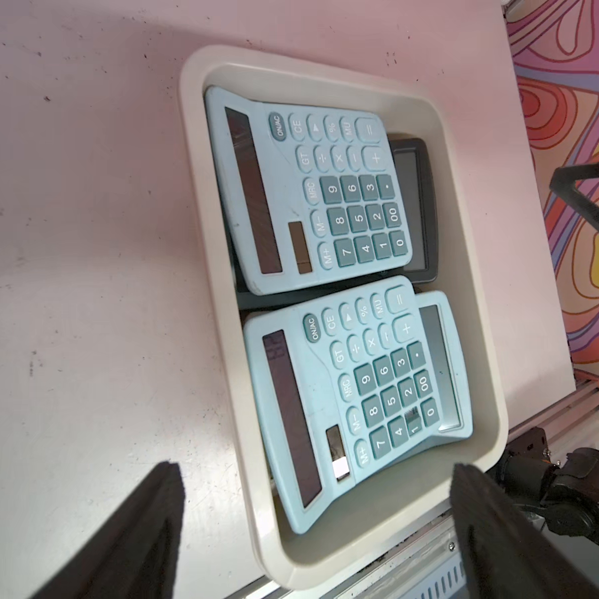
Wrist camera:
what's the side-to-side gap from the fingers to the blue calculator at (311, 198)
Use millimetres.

The off-center distance of the blue calculator at (311, 198) from the gripper centerline is 16 millimeters to the left.

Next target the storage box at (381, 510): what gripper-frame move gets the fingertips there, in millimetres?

Relative to the jaws and in their own frame, the storage box is 30 millimeters to the right, 128 millimeters down and 73 millimeters forward.

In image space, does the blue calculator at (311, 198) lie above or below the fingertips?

The blue calculator at (311, 198) appears above the fingertips in the shot.

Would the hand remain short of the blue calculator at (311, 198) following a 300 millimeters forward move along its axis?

no

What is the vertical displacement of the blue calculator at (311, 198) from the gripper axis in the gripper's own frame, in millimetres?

Viewed through the wrist-mounted camera, the blue calculator at (311, 198) is displaced vertically from the gripper's boresight by 40 millimeters up.

